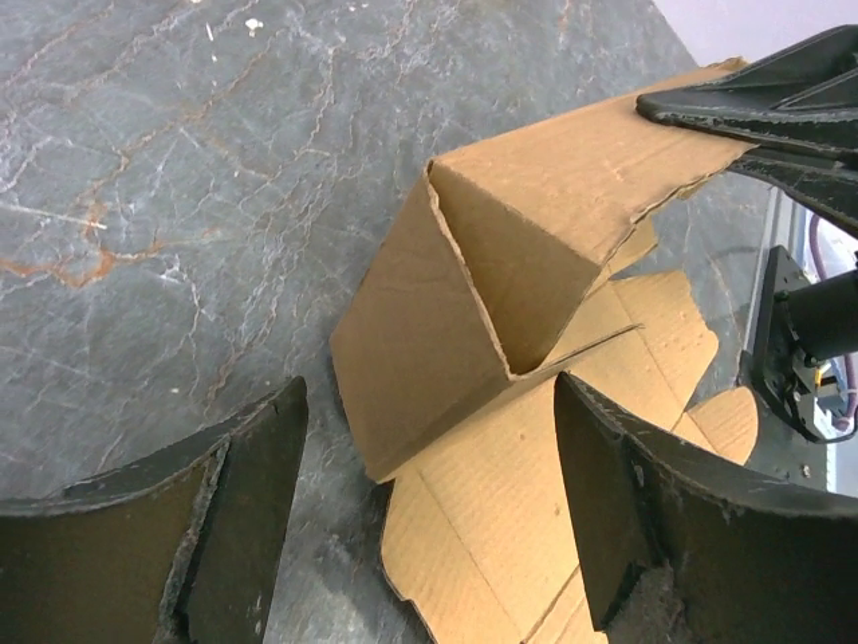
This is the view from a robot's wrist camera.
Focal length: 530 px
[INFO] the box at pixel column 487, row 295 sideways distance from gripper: Right: 0.5 inches
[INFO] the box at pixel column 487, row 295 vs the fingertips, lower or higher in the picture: Higher
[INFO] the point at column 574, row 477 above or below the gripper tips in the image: Below
